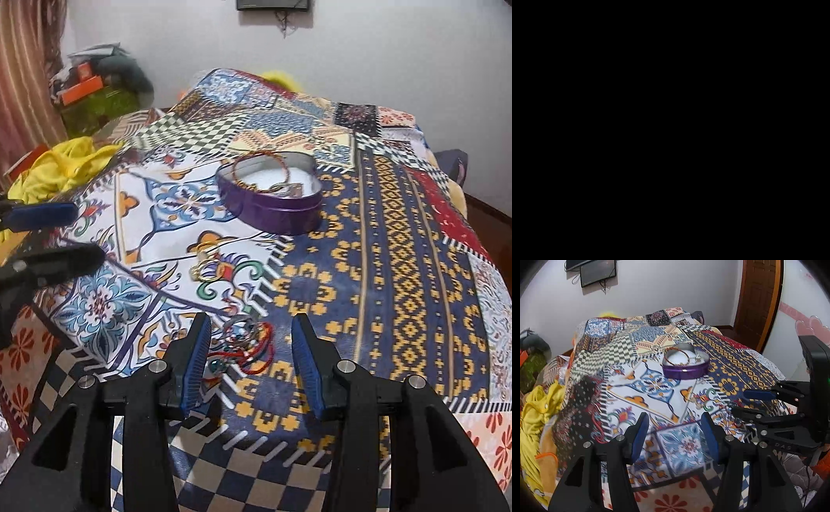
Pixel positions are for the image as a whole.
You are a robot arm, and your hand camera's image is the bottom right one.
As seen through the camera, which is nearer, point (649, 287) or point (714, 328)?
point (714, 328)

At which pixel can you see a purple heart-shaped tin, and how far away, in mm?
(686, 371), 229 mm

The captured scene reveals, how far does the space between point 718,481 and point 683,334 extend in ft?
1.283

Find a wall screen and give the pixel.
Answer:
(597, 271)

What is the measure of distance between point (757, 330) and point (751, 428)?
193.4 cm

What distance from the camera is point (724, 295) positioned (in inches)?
55.77

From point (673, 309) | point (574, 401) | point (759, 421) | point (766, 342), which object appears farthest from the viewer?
point (766, 342)

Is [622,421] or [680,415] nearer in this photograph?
[622,421]

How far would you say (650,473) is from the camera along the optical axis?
113mm

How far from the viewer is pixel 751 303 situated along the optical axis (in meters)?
1.268

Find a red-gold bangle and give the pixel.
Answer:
[675,355]

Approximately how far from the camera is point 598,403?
16.1 centimetres

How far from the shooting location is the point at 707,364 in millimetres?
232

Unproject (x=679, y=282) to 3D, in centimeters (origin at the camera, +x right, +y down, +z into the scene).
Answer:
(5.3, -128.2, 107.6)

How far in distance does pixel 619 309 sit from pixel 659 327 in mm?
1100

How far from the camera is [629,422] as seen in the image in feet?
0.478

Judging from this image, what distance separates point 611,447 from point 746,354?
37.1 centimetres

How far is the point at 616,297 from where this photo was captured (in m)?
0.932

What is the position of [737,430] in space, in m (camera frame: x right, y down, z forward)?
(0.096, 0.071, 0.158)

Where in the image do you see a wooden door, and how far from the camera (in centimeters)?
(758,299), 110.4 centimeters

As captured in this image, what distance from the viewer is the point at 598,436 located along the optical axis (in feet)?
0.429
